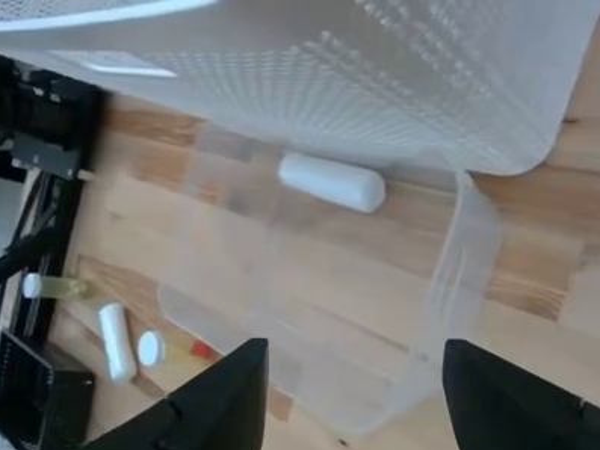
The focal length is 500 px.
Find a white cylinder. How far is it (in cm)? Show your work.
Position in the image: (342, 183)
Endpoints: (327, 199), (337, 162)
Apparent size = sqrt((337 - 327)^2 + (199 - 162)^2) = 38 px
Actual size ≈ 2.5 cm
Distance from the camera = focal length * actual size / apparent size = 500 * 2.5 / 38 = 32.9 cm
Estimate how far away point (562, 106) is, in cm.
24.7
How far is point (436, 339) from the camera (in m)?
0.238
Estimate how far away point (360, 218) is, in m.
0.335
